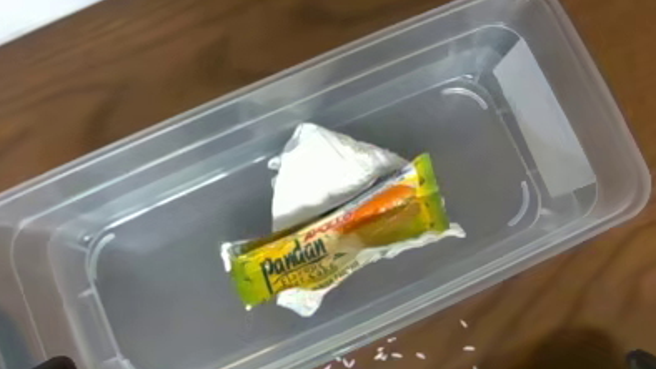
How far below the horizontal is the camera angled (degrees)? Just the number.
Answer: 80
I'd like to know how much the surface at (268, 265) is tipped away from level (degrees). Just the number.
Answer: 12
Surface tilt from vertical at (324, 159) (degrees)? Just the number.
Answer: 72
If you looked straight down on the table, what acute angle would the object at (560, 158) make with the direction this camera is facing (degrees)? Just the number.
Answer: 27
